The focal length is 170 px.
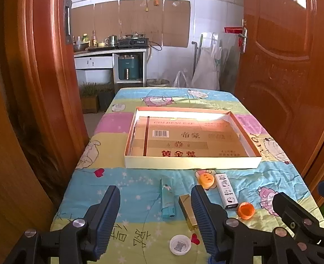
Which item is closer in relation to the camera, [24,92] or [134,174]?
[24,92]

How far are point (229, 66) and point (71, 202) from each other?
1.83 m

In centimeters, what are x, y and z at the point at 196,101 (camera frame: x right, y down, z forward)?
(13.5, -11.9, 65.4)

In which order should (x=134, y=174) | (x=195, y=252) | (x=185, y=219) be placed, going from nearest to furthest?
(x=195, y=252) → (x=185, y=219) → (x=134, y=174)

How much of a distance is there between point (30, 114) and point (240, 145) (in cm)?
47.4

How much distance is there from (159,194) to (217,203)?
0.350 ft

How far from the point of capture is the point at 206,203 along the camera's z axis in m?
0.09

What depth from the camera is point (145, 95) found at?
0.70m

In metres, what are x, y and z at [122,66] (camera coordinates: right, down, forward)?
(-0.433, -0.729, 1.791)

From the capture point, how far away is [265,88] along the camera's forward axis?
2.697 feet

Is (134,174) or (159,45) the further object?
(159,45)

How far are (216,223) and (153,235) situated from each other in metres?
0.19

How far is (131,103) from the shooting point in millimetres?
629

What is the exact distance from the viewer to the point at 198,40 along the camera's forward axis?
2006 millimetres

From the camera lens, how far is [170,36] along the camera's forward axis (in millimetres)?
1974

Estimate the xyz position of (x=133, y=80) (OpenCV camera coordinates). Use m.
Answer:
(-0.317, -0.586, 1.864)

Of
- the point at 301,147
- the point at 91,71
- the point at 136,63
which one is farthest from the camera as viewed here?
the point at 91,71

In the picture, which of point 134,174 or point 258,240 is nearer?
point 258,240

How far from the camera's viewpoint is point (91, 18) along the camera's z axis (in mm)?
1776

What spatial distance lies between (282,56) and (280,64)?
0.05 metres

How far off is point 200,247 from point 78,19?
2.58m

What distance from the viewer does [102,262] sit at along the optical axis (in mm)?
176

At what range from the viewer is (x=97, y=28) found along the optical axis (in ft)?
6.09
